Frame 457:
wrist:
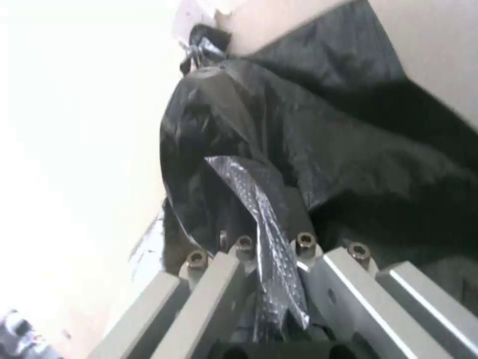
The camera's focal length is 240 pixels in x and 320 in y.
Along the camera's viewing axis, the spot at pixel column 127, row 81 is 340 mm out.
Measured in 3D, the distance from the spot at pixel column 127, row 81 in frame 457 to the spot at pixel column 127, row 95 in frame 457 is 16 mm.
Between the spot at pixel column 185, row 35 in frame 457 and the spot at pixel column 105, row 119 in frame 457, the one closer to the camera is the spot at pixel column 185, row 35 in frame 457.
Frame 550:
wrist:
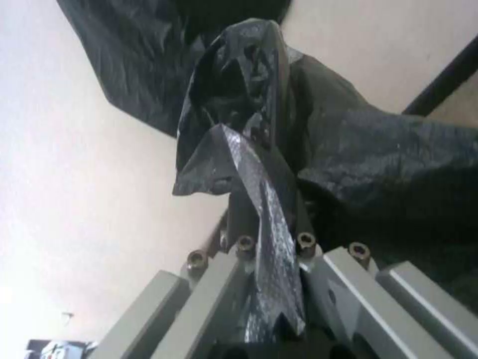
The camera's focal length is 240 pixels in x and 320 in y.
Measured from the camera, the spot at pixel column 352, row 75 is 500 mm away.
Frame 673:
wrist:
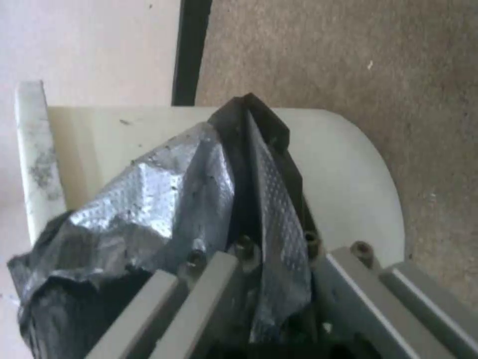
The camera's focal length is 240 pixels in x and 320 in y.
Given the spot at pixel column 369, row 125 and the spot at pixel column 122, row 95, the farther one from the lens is the spot at pixel column 122, row 95.
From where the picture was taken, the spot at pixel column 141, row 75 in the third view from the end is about 332 mm away.
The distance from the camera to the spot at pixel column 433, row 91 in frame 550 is 528 mm.
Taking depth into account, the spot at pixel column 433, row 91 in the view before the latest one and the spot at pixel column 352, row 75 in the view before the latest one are 196 mm apart.
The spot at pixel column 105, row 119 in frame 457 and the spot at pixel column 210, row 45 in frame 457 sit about 200 mm from each other.
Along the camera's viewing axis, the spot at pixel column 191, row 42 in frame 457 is 278 mm out.
